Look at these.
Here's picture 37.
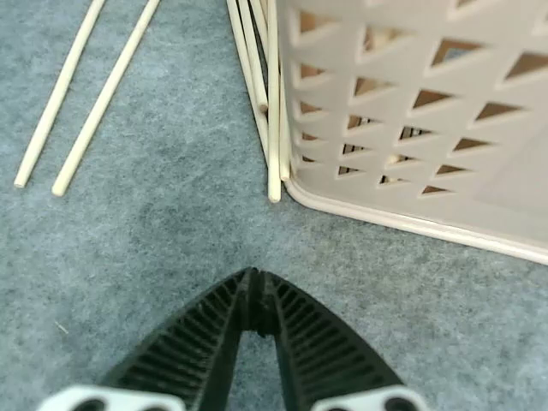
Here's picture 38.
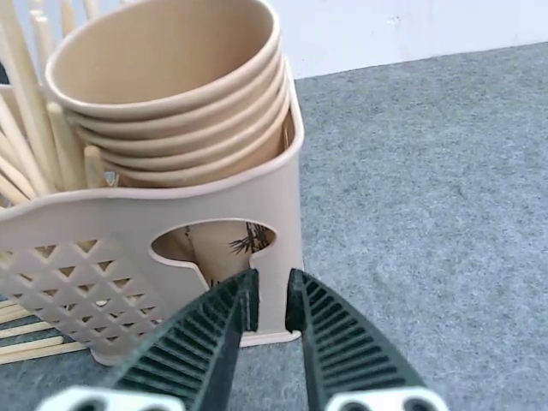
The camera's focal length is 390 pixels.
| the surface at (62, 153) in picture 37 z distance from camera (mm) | 196 |
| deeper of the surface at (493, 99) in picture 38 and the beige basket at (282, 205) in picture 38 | surface at (493, 99) in picture 38 |
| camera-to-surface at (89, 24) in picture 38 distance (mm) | 139 |
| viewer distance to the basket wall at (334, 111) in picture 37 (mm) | 115 |
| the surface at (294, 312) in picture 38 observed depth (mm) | 120 |
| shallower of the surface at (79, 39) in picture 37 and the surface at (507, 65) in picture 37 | surface at (507, 65) in picture 37 |
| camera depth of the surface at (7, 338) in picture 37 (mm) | 154 |
